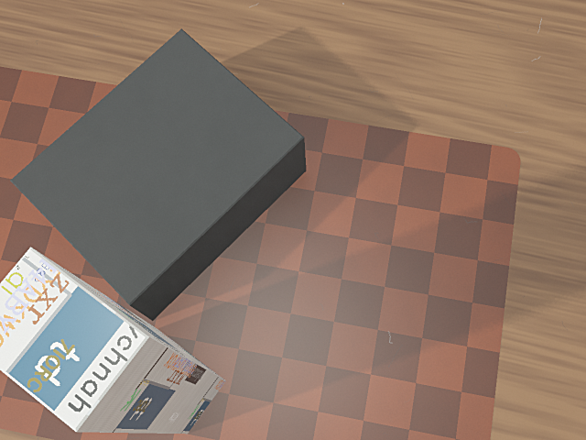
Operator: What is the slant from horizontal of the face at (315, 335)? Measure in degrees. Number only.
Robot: 0
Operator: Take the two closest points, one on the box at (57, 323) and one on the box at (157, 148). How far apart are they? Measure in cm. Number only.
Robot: 0.5
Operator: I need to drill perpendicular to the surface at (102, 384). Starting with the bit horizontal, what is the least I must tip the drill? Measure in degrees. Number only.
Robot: 89
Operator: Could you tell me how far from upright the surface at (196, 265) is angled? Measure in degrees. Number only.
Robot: 0
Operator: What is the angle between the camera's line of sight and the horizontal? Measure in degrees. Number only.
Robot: 73
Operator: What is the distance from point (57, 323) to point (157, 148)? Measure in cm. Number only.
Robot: 18.8
